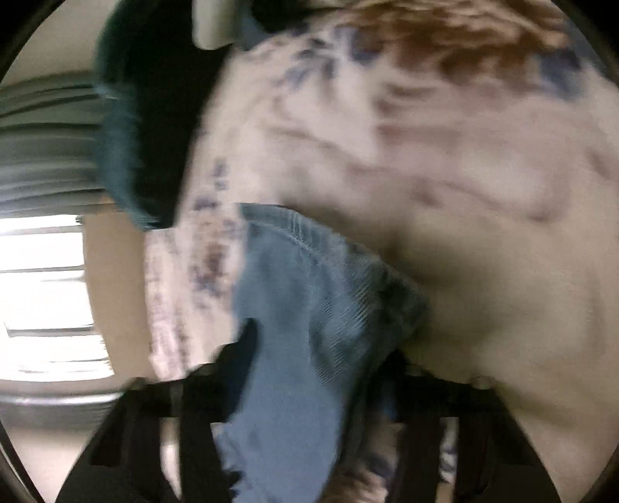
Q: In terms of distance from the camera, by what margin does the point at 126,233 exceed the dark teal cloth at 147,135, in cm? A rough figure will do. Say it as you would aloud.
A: ninety-three centimetres
